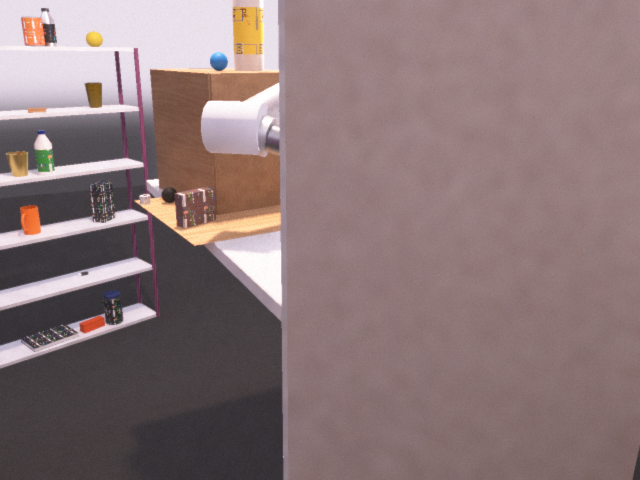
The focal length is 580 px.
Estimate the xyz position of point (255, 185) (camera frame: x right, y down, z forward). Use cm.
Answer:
(-15.6, -13.2, 139.7)

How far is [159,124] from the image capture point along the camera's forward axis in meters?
1.535

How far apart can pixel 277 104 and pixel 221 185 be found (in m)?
0.260

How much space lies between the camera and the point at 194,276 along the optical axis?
341.2cm

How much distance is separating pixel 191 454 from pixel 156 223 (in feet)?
9.221

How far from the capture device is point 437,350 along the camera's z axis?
3.277 ft

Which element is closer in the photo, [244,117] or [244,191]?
[244,117]

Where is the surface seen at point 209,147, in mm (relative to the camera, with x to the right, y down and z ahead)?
(-221, -185, 1155)

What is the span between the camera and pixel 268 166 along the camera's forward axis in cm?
140.5

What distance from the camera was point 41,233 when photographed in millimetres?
2463

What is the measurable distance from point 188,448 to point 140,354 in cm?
71.6

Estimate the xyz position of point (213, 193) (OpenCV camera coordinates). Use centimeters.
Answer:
(-23.9, -10.4, 129.5)

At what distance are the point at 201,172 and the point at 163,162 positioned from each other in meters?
0.236

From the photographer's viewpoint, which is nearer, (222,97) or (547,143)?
(547,143)

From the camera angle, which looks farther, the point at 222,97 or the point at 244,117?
the point at 222,97

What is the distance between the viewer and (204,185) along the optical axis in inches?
54.17

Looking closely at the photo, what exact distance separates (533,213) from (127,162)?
83.21 inches

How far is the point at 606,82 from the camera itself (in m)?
1.007

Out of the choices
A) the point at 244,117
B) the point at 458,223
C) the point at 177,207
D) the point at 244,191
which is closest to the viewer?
the point at 458,223

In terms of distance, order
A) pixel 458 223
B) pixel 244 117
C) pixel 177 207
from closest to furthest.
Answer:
pixel 458 223 < pixel 244 117 < pixel 177 207

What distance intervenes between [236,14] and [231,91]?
251 millimetres

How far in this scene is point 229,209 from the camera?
4.498 feet

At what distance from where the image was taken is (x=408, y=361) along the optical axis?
0.974 meters
